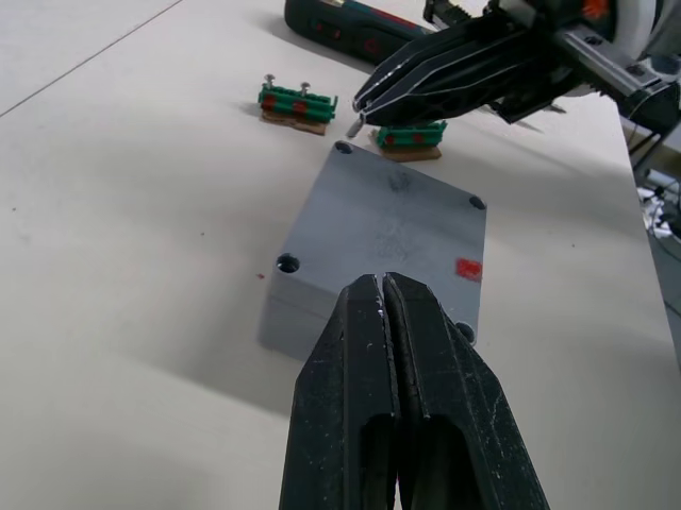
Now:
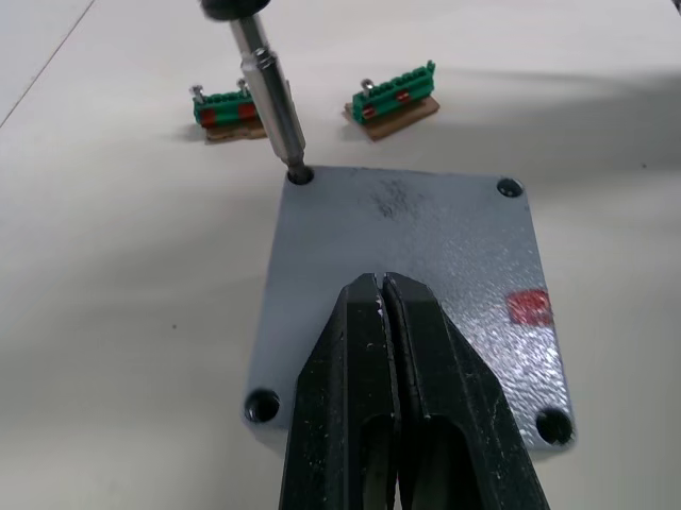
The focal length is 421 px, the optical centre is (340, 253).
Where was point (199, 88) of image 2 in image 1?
[272, 77]
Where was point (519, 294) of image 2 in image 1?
[464, 261]
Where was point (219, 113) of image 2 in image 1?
[278, 101]
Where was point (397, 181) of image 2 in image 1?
[404, 172]
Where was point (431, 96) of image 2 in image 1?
[437, 146]
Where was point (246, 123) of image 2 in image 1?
[295, 116]
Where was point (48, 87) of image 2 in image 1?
[146, 38]
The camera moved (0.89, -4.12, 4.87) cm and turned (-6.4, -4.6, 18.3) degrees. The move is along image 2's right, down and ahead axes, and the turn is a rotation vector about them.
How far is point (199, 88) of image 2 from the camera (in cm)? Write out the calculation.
In image 1: (272, 77)
Lens distortion: small
Without the rotation = (272, 77) rotated by (6.4, 4.6, -18.3) degrees = (242, 50)
Shift in x = 242 - 199 = 43 px
Pixels from centre = 242 - 340 = -98 px
Depth = (focal length · move right - pixels from centre · move ahead) / shift = (421 · 0.89 - (-98) · 4.87) / 43 = (374.69 - (-477.26)) / 43 = 851.95 / 43 = 19.8 cm
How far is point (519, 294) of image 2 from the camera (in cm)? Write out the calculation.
In image 1: (464, 261)
Lens distortion: small
Without the rotation = (464, 261) rotated by (6.4, 4.6, -18.3) degrees = (491, 168)
Shift in y = 168 - 294 = -126 px
Pixels from centre = 168 - 253 = -85 px
Depth = (focal length · move down - pixels from centre · move ahead) / shift = (421 · (-4.12) - (-85) · 4.87) / (-126) = (-1734.52 - (-413.95)) / (-126) = -1320.57 / (-126) = 10.5 cm
